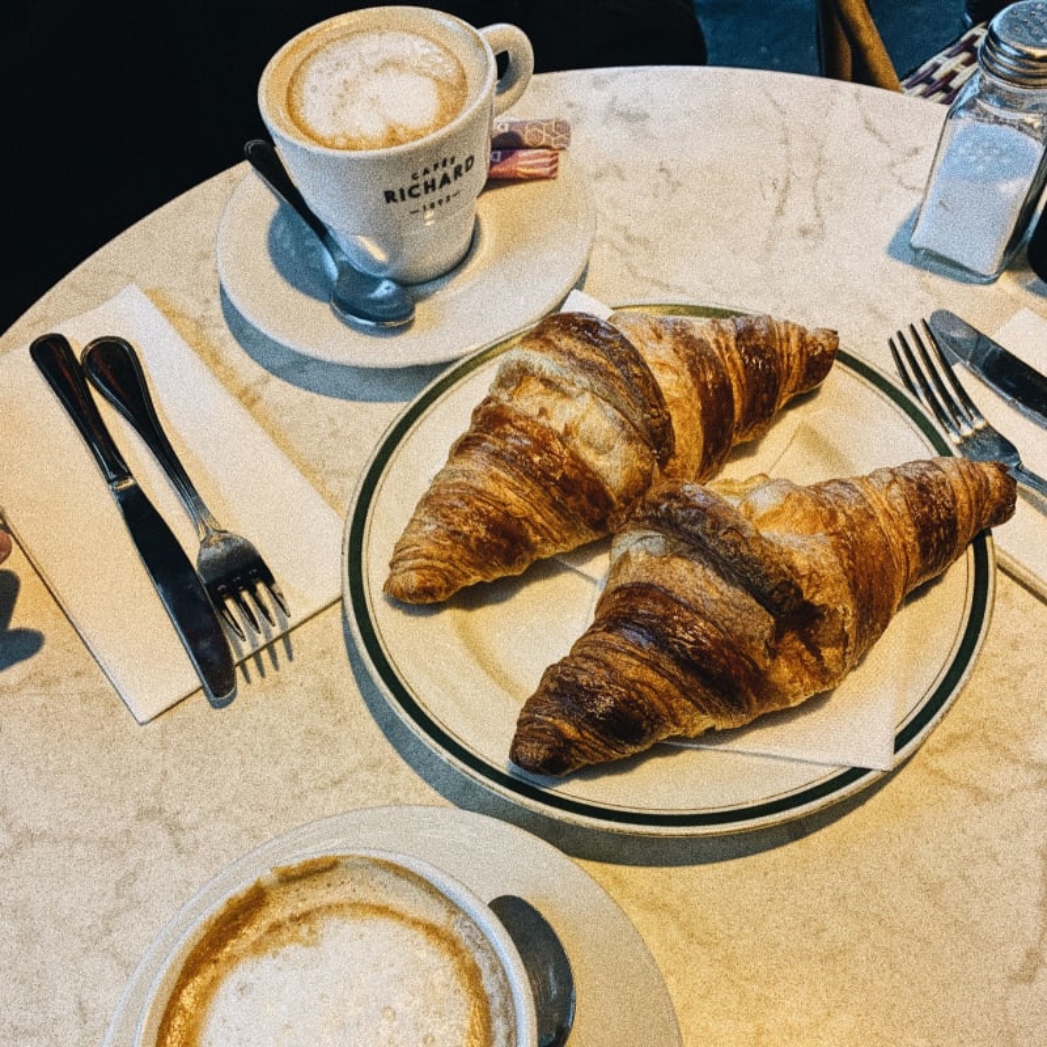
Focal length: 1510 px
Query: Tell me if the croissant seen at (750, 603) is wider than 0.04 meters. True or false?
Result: True.
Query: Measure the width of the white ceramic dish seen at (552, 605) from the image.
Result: Around 0.232 meters, I'd say.
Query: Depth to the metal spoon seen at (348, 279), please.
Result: Looks like 0.666 meters.
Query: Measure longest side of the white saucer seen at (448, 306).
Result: My estimate is 0.161 meters.
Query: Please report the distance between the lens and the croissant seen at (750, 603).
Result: Roughly 0.524 meters from the viewpoint.
